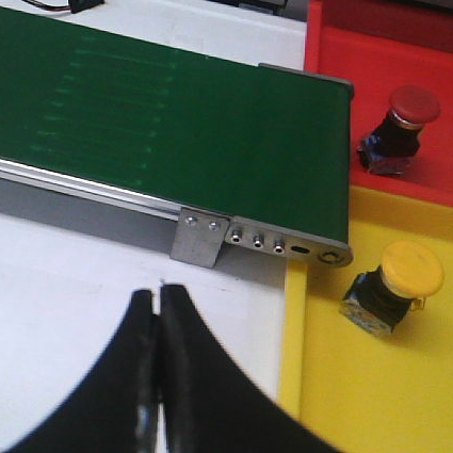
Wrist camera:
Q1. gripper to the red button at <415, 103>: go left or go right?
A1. Right.

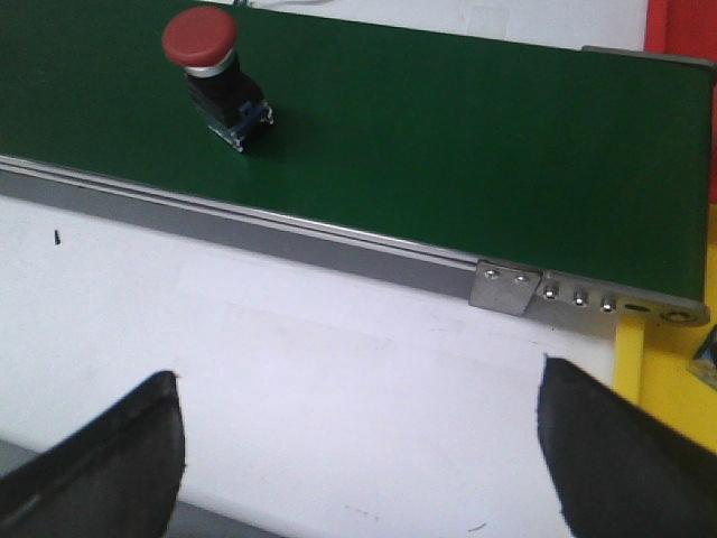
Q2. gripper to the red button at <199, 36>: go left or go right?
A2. Left.

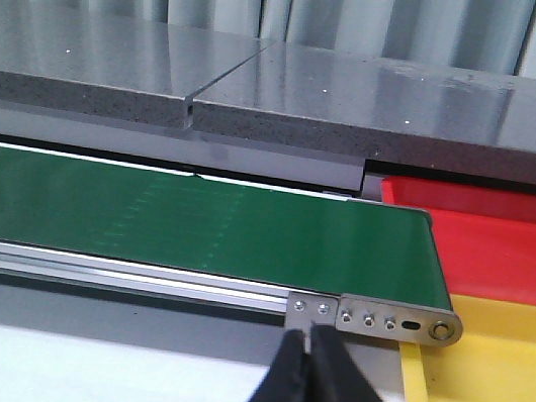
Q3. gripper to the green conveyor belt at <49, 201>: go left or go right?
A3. Left.

